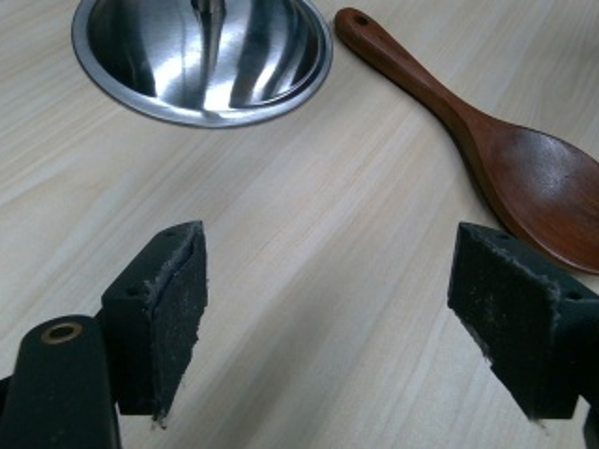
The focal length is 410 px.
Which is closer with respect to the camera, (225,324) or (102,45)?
(225,324)

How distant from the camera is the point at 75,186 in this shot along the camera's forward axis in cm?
17.8

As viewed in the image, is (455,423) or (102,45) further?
(102,45)

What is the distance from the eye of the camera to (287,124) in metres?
0.217

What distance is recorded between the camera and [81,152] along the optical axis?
187 mm

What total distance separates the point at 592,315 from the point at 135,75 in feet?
0.701

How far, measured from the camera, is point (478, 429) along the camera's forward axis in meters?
0.160

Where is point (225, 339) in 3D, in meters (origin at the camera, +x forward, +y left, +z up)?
(0.159, 0.029, -0.045)

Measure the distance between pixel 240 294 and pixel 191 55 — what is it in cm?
13.5

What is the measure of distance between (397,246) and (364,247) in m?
0.017

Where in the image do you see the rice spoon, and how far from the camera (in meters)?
(541,178), 0.215 meters

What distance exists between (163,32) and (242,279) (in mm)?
146

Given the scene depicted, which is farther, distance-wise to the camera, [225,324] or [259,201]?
[259,201]

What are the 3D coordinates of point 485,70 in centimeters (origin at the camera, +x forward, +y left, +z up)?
(27.0, -12.4, 10.3)

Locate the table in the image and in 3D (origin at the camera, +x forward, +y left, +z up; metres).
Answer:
[12,188], at (0.173, 0.124, 0.016)

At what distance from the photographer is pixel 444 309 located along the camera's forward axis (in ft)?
0.595

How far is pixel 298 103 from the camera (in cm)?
22.3

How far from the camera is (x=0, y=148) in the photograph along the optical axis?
181 mm

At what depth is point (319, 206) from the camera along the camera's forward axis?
0.196 metres
